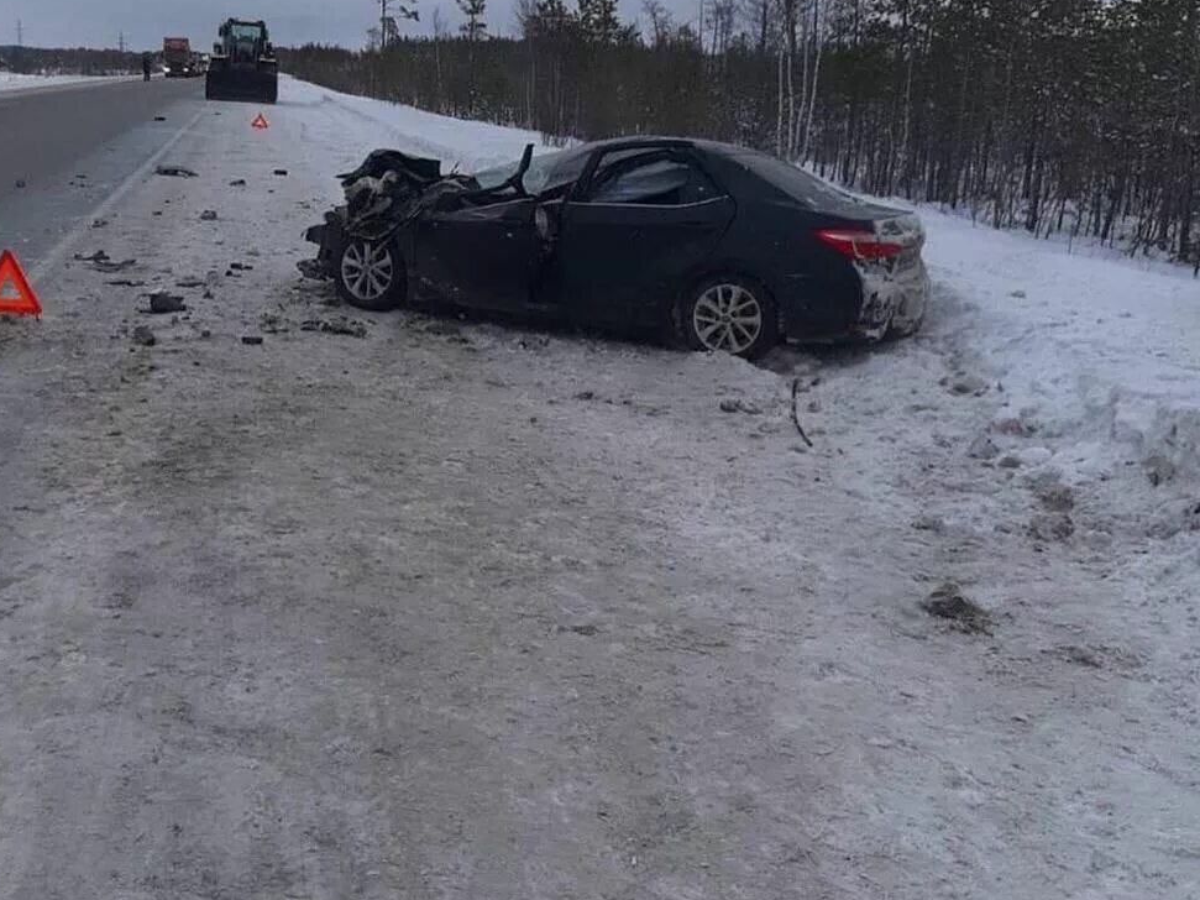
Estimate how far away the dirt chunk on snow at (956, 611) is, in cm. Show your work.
Edges: (927, 594), (991, 625)
Physical size ≈ 26.7 cm
Size in pixels = √((991 − 927)² + (625 − 594)²) = 71 px
Focal length ≈ 1140 px
Distance = focal length × physical size ÷ size in pixels = 1140 × 26.7 ÷ 71 = 428.7 cm
